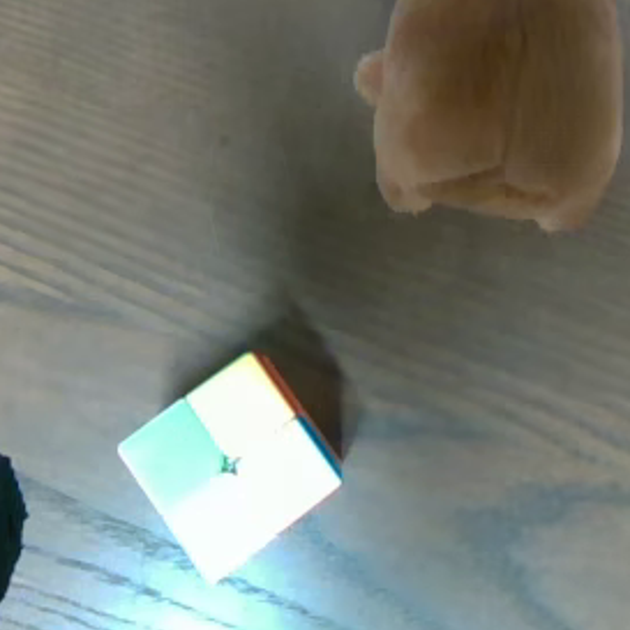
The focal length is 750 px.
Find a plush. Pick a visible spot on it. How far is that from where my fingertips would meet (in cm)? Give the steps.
Where the fingertips would meet: pixel (356, 495), depth ≈ 9.5 cm
Plush: pixel (488, 81), depth ≈ 22.7 cm
Forward = object depth − fingertip depth = 22.7 − 9.5 = 13.2 cm
Right of the fingertips ≈ 3.8 cm
Down from the fingertips ≈ -7.8 cm
Total distance = √(forward² + right² + down²) = √(13.2² + 3.8² + (-7.8)²) = 15.8 cm
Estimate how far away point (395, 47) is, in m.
0.25
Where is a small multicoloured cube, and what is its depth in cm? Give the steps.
Position in the image: (231, 460)
Edge pixels: (163, 515), (306, 414)
Size in the image = √((306 − 163)² + (515 − 414)²) = 175 px
Physical size ≈ 5.1 cm
Depth = focal length × physical size / size in the image = 750 × 5.1 / 175 = 21.9 cm
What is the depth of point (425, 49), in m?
0.23
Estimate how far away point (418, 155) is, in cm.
23.8
